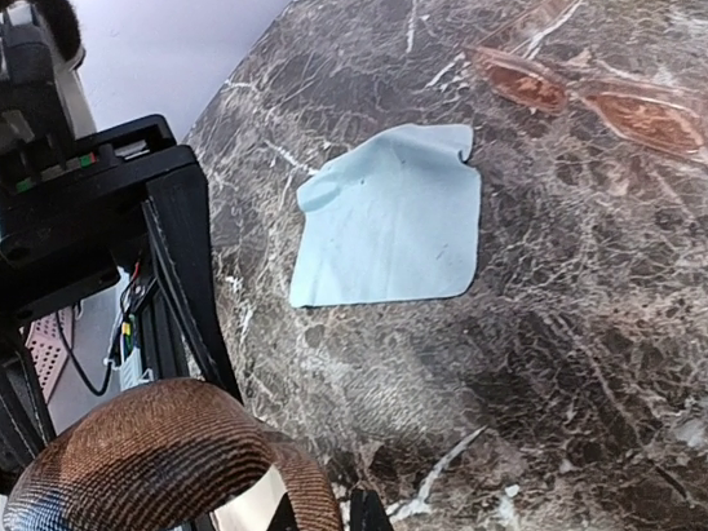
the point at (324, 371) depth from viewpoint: 25.4 cm
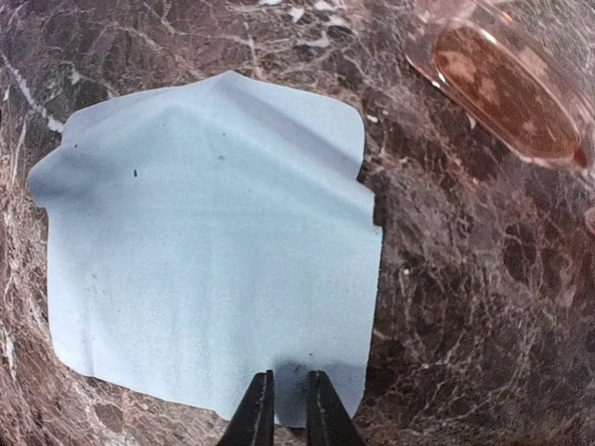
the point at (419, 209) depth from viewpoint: 9.5 cm
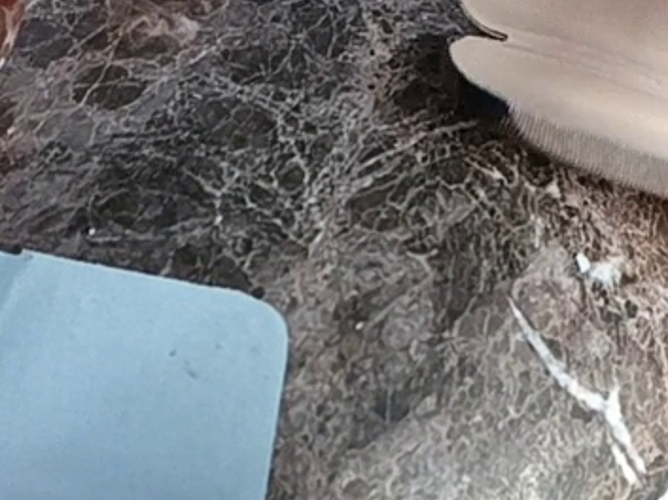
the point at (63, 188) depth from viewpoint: 16.0 cm
